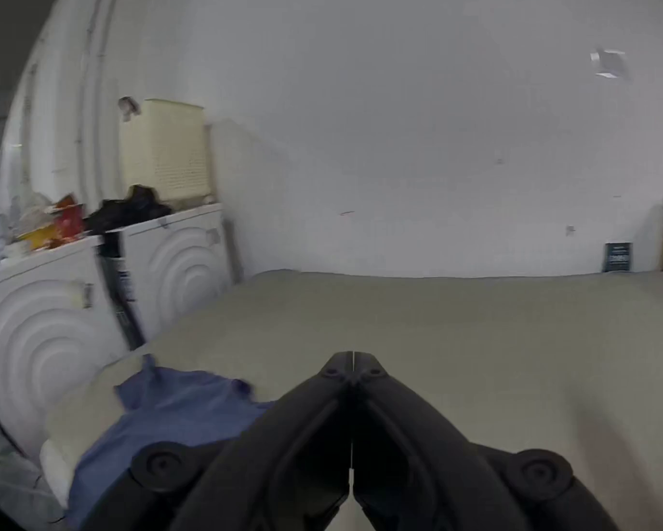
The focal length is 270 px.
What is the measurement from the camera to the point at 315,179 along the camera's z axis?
1.16m

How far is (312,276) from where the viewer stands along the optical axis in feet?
3.97

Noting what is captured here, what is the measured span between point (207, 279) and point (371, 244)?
29.12 inches

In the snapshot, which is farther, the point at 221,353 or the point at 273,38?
the point at 273,38

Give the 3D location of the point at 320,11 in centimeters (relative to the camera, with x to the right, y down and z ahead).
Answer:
(-8.1, -114.8, 88.5)

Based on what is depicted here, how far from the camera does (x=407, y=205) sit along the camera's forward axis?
1.06m

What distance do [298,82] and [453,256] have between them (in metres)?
1.02

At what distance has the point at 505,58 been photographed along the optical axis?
72.6 centimetres

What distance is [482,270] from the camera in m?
1.04

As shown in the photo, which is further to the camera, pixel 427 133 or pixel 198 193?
pixel 198 193

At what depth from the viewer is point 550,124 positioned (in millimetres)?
755

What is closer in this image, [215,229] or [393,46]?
[393,46]

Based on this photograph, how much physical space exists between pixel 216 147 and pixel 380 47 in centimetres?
93.4

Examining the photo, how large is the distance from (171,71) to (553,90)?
2.02 metres

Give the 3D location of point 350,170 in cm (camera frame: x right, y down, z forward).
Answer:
(7.6, -39.8, 109.2)

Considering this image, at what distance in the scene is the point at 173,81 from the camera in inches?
47.81

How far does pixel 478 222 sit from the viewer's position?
3.232 feet

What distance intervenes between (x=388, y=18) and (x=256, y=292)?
1284mm

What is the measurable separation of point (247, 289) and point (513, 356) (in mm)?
971

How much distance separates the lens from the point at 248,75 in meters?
1.09

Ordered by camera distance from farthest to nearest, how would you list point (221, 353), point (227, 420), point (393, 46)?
1. point (393, 46)
2. point (221, 353)
3. point (227, 420)

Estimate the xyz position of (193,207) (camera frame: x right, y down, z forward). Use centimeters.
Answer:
(-64.9, -25.7, 116.7)

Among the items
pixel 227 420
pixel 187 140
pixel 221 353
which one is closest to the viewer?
pixel 227 420
